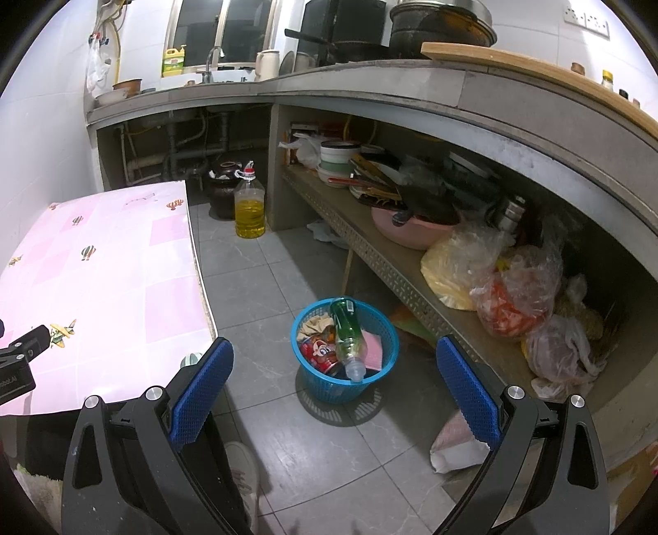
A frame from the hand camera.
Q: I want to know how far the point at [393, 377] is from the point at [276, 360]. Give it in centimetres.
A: around 36.3 centimetres
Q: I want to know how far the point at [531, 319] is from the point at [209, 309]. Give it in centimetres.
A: around 49.7 centimetres
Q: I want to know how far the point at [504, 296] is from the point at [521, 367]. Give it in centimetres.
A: around 14.5 centimetres
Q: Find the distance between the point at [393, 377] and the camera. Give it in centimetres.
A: around 72.3 centimetres
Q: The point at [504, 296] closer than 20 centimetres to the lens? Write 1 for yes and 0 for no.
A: 0
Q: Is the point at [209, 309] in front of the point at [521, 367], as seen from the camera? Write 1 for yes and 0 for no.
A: 1
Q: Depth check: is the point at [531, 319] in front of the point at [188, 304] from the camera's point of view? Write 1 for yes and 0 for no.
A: 0
